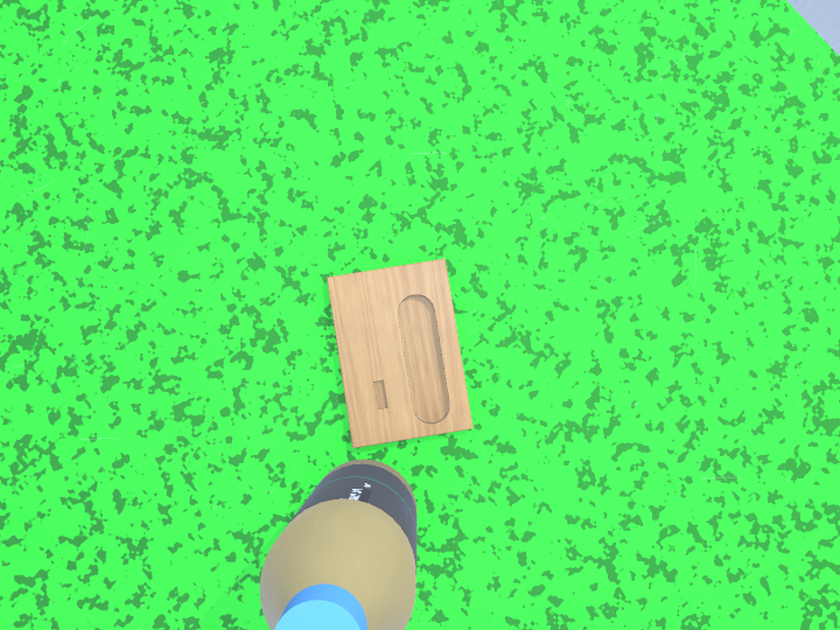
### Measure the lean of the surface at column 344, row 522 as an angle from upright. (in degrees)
31

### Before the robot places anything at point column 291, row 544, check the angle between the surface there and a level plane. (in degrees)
59

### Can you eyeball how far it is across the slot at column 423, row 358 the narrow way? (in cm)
2

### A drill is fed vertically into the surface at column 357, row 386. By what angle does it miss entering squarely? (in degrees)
0

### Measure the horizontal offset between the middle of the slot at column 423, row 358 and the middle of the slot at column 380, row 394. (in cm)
3

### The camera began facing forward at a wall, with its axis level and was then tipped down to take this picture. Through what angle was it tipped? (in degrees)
87

